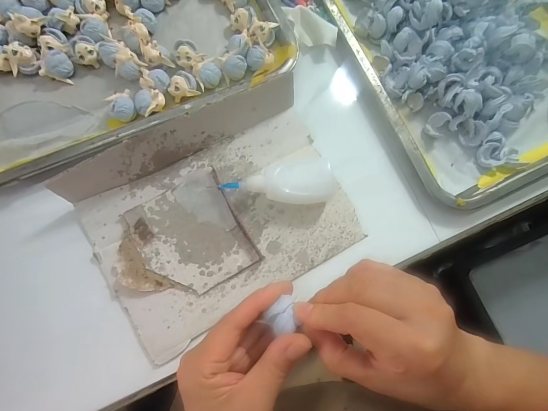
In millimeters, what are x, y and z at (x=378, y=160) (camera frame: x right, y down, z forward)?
(115, -50, 345)

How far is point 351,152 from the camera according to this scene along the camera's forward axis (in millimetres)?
357

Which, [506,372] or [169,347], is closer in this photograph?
[506,372]

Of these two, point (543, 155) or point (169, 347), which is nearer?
point (169, 347)

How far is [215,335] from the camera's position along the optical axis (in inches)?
8.08

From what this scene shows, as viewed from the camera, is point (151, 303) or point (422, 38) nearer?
point (151, 303)

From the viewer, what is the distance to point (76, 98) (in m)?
0.318

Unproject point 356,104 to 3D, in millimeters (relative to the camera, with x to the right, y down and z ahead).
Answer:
(90, -111, 347)

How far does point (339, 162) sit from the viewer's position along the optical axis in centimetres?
36.3

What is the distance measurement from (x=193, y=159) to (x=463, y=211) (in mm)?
274

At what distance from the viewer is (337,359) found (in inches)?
7.81

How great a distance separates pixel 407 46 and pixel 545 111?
176mm

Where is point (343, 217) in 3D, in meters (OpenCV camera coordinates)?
(0.070, 0.012, 0.316)

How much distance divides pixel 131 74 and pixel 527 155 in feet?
1.376

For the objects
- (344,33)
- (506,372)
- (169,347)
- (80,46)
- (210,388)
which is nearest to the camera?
(210,388)

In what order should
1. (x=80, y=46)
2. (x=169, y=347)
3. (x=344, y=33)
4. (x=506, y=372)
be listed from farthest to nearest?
(x=344, y=33)
(x=80, y=46)
(x=169, y=347)
(x=506, y=372)

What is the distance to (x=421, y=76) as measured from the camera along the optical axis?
0.328 metres

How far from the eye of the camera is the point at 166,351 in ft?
0.904

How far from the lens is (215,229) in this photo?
30.0cm

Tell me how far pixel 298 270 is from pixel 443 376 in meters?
0.148

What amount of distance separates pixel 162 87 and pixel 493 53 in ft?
1.121

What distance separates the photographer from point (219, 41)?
1.125 ft

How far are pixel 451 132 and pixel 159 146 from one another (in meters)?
0.298
